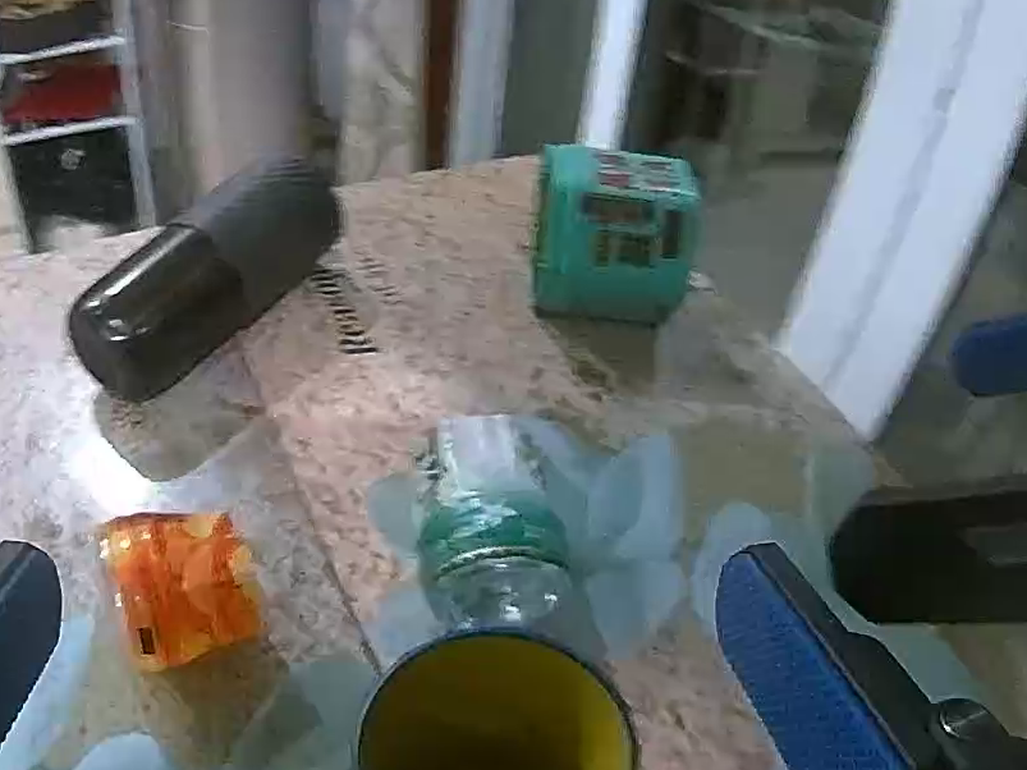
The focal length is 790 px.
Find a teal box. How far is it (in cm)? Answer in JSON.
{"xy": [619, 218], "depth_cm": 44.2}
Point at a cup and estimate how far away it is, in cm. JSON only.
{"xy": [498, 748], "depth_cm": 25.6}
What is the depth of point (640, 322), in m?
0.493
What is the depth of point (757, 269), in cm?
190.9
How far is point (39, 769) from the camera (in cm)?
26.4
